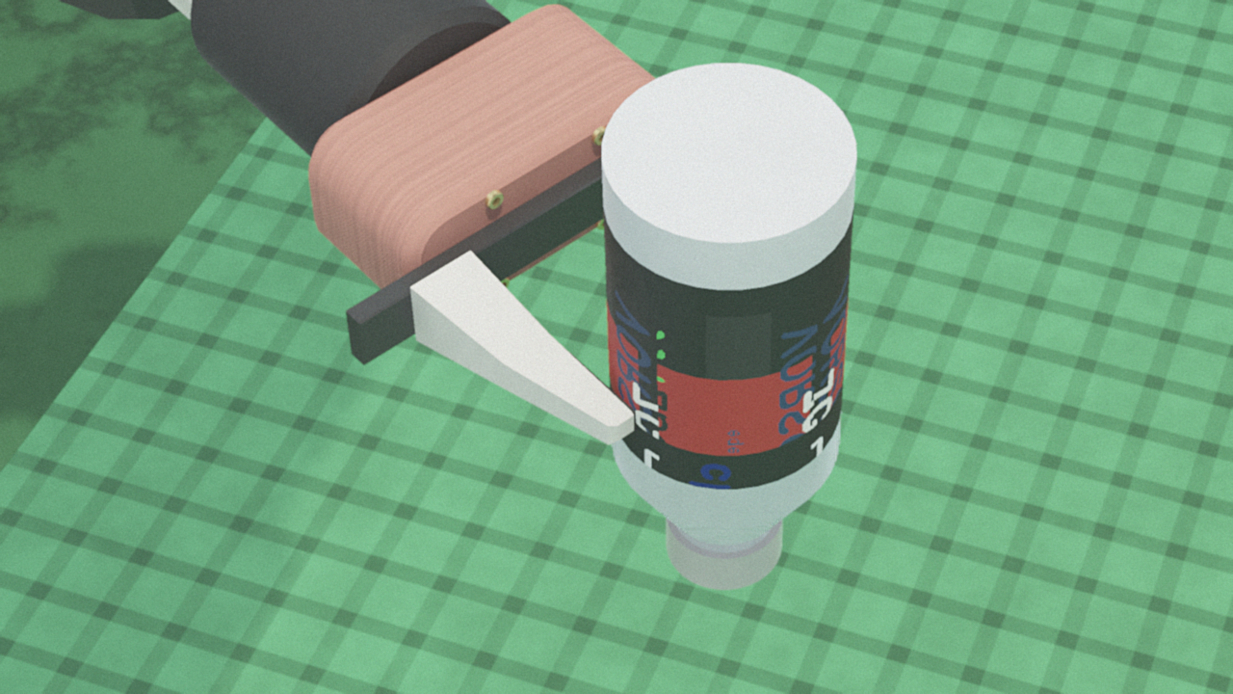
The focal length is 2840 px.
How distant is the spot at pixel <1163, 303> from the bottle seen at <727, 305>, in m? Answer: 1.77 metres
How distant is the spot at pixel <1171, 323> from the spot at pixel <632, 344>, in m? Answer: 1.73 metres
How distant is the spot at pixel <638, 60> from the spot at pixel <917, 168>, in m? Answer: 0.28 metres
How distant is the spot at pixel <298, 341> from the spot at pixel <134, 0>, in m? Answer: 1.51 metres
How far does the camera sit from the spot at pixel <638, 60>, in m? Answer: 2.56 metres
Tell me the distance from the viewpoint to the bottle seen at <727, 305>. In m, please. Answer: 0.62 metres
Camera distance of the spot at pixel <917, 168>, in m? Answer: 2.46 metres
